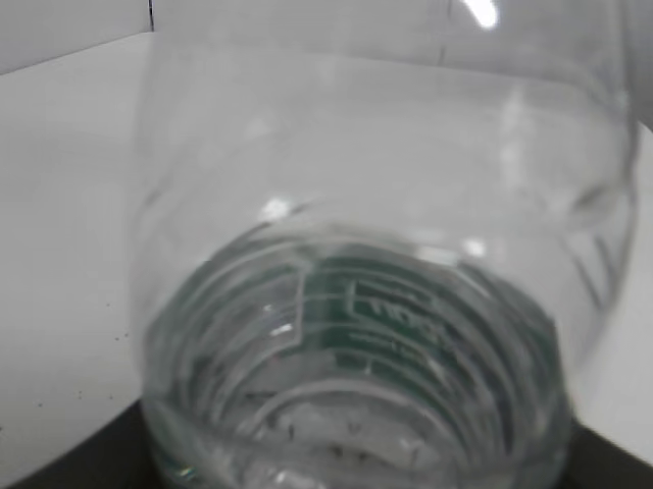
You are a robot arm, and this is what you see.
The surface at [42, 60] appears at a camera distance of 50.9cm.
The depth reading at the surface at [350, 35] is 62.7cm.
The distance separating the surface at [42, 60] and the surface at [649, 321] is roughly 55.5cm.
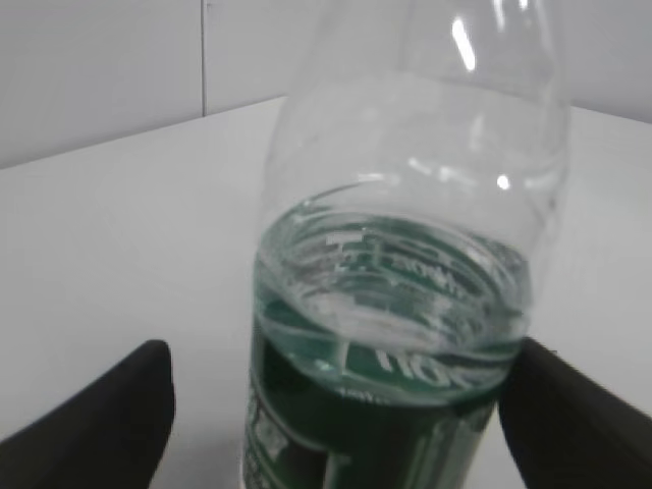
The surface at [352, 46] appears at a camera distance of 61.8cm.
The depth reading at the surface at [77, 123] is 35.2cm.
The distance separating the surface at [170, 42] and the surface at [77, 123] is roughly 9.9cm.
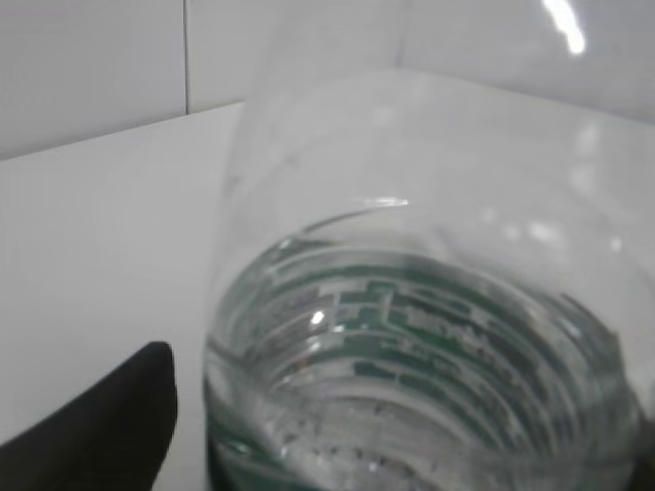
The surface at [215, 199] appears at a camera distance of 28.7cm.
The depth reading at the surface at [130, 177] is 29.5cm.
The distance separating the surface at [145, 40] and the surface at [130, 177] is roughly 12.0cm.
